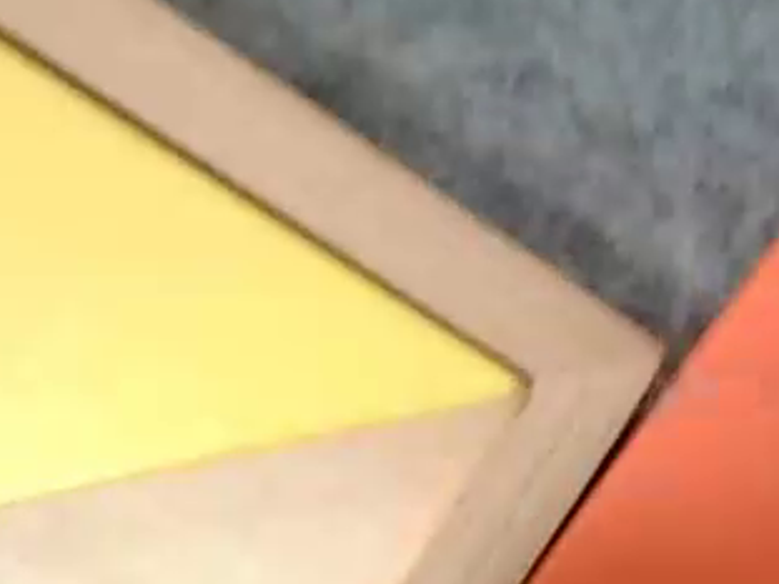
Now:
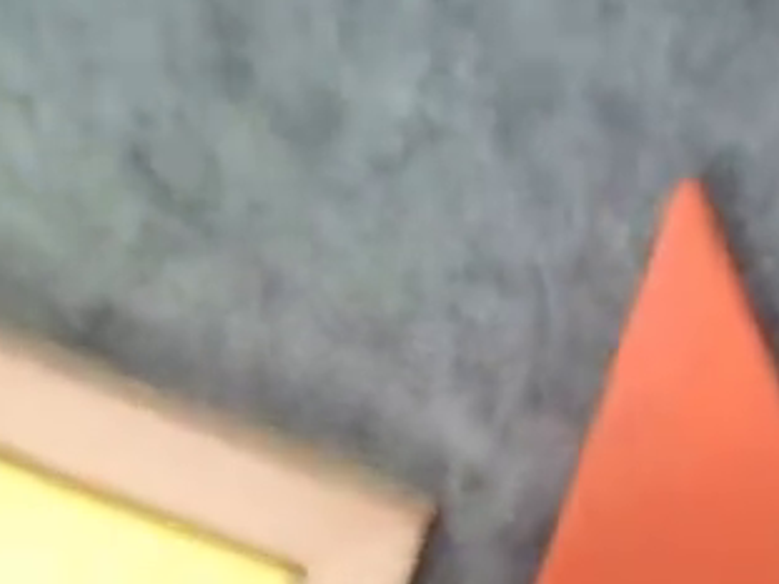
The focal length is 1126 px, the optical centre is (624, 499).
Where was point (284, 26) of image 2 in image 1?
out of view
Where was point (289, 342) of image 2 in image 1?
[538, 130]
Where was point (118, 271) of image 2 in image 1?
[376, 23]
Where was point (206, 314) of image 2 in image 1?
[459, 86]
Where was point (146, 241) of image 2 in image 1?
out of view
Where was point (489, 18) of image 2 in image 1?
out of view
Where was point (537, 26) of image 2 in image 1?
out of view
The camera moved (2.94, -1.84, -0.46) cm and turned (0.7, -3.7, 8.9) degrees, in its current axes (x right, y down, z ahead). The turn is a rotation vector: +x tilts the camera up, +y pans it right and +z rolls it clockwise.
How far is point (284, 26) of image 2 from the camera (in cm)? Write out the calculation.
Same point in image 1: out of view, so can't triangulate
Estimated depth ≈ 11.6 cm
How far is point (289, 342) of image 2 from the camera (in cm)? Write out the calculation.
Same point in image 1: (538, 130)
Lens distortion: small
Without the rotation = (538, 130) rotated by (-0.7, 3.7, -8.9) degrees = (556, 159)
Shift in x = 556 − 289 = 267 px
Pixels from centre = 556 − 624 = -68 px
Depth = (focal length × move right − pixels from centre × move ahead) ÷ shift = (1126 × 2.94 − (-68) × (-0.46)) ÷ 267 = (3310.44 − 31.28) ÷ 267 = 3279.16 ÷ 267 = 12.3 cm
